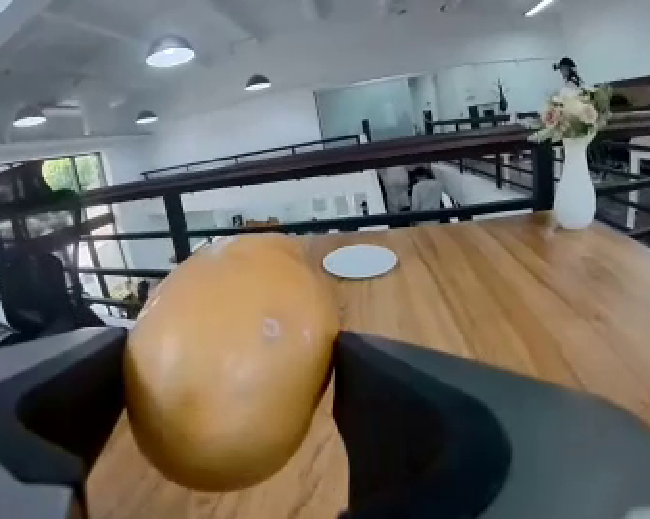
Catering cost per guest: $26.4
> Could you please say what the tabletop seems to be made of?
Light brown wood
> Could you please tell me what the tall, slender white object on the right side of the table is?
A vase with flowers
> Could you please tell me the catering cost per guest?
The catering cost is $26.4 per guest.
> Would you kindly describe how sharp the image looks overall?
The image is somewhat soft and slightly blurry, with little fine detail.
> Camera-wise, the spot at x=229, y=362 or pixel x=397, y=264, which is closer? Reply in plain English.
The spot at x=229, y=362, by the look of it.
